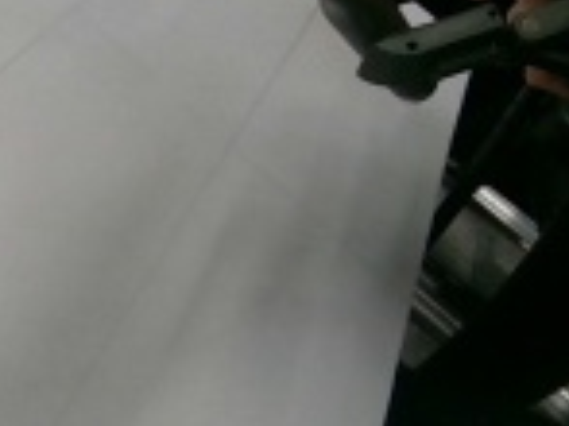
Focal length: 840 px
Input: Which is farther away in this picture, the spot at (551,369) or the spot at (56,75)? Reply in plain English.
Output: Comparing how far the spot at (551,369) and the spot at (56,75) are from the camera, the farther is the spot at (551,369).
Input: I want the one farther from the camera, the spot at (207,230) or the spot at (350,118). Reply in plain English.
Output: Comparing the spot at (350,118) and the spot at (207,230), the more distant object is the spot at (350,118).
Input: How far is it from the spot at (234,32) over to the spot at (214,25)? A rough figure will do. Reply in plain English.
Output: From the spot at (234,32) to the spot at (214,25) it is 12 millimeters.
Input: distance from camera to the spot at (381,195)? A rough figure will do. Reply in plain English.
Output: The distance from the camera to the spot at (381,195) is 432 millimeters.
